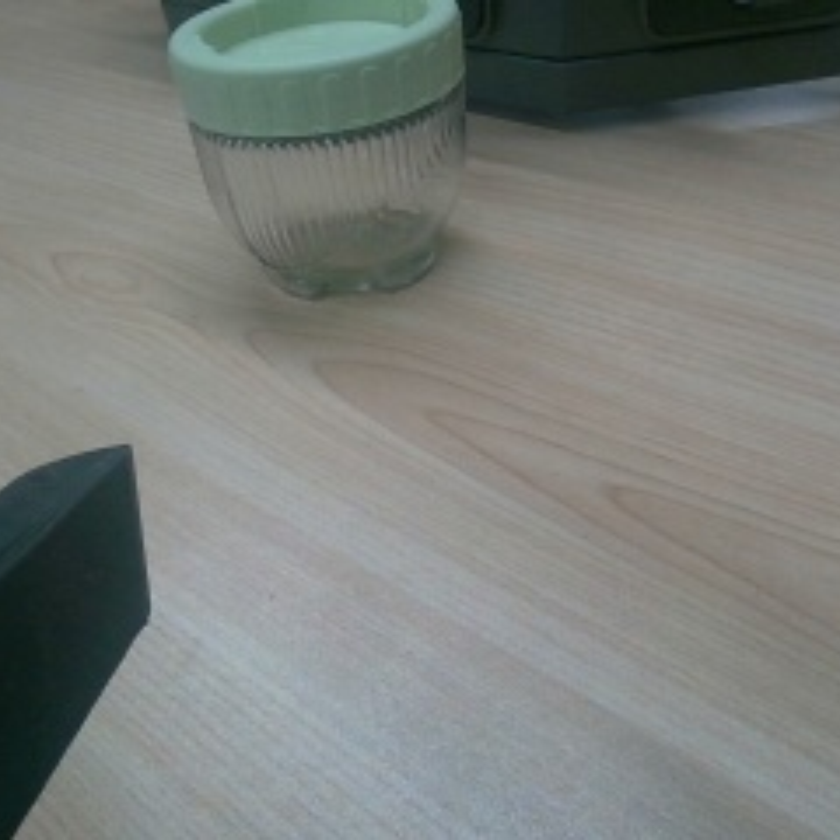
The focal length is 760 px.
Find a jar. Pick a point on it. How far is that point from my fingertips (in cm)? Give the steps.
Where the fingertips would meet: at (492, 463), depth ≈ 11.2 cm
Jar: at (327, 141), depth ≈ 18.8 cm
Ahead = object depth - fingertip depth = 18.8 - 11.2 = 7.6 cm
Right of the fingertips ≈ -3.5 cm
Down from the fingertips ≈ -7.5 cm
Total distance = √(ahead² + right² + down²) = √(7.6² + (-3.5)² + (-7.5)²) = 11.2 cm
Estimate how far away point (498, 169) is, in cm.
29.2
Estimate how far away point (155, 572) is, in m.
0.164
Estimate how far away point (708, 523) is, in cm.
16.1
